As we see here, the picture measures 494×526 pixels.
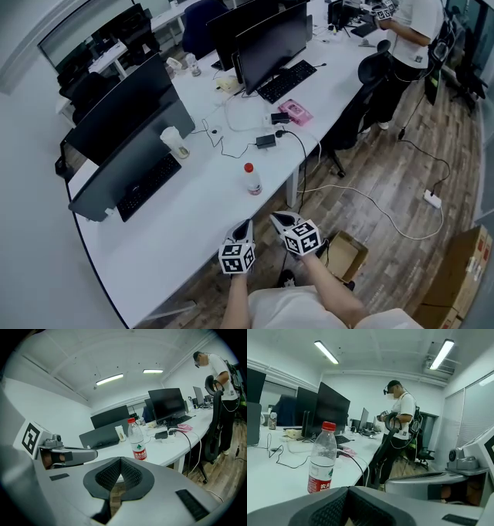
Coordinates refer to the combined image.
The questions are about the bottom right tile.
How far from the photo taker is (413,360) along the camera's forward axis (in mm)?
3301

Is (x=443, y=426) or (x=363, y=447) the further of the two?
(x=443, y=426)

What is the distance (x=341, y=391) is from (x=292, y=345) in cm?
231.1

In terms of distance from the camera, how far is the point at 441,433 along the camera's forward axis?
328.8 cm

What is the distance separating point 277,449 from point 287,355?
3.493m

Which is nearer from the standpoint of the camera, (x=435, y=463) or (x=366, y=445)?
(x=366, y=445)

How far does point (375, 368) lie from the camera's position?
12.234 feet

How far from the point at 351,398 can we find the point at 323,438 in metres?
3.803

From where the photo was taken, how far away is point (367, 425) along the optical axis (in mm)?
3148

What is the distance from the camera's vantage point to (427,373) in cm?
335.1

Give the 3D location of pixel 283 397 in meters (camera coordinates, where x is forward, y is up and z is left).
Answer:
(1.062, 0.418, 1.092)

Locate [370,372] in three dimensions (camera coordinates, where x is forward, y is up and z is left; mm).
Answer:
(3678, 1972, -45)

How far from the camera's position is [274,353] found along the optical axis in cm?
183.0

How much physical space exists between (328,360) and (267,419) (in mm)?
3074

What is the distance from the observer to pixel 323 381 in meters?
3.947

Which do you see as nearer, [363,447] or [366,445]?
[363,447]

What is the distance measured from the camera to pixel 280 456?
397 millimetres
